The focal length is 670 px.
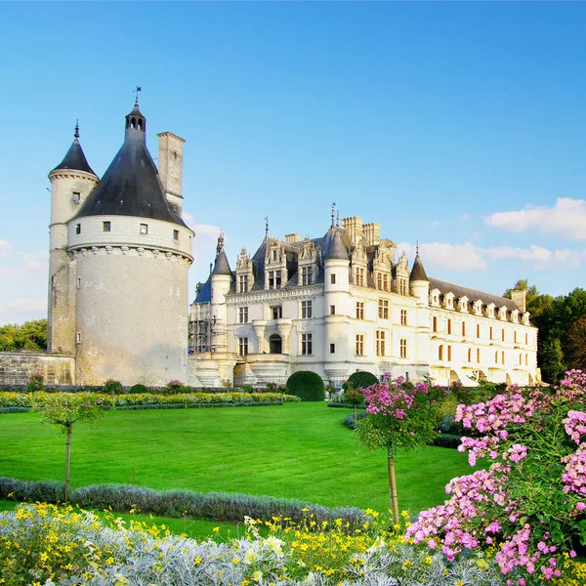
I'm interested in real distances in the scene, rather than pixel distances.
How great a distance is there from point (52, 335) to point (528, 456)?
3130 cm

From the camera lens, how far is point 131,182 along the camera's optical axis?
108ft

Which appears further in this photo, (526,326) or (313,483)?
(526,326)

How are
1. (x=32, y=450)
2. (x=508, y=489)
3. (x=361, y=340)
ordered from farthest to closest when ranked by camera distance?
(x=361, y=340)
(x=32, y=450)
(x=508, y=489)

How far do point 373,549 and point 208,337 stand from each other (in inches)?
1658

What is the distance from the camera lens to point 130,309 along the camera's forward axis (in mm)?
31656

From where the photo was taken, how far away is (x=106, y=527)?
6.26m

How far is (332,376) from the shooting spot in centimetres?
4109

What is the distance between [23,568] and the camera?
17.7 feet

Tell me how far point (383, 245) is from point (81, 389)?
25.8 meters

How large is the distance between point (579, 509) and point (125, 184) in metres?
31.2

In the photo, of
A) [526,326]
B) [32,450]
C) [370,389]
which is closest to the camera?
[370,389]

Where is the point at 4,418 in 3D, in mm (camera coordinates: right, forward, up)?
(-8795, 20500, -3825)

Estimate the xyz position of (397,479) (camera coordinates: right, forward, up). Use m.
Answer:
(1.75, 11.30, -3.13)

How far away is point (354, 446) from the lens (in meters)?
15.0

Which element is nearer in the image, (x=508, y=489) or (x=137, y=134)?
(x=508, y=489)

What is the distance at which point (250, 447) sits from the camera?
1481 cm

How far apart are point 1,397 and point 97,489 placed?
51.8ft

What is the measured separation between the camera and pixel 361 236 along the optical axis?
45.4m

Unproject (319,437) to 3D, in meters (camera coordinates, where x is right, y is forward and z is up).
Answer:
(0.67, 16.72, -3.58)

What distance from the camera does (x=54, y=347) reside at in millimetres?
32656

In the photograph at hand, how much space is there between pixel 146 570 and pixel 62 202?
31158mm

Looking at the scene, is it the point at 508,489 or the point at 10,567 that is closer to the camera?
the point at 508,489
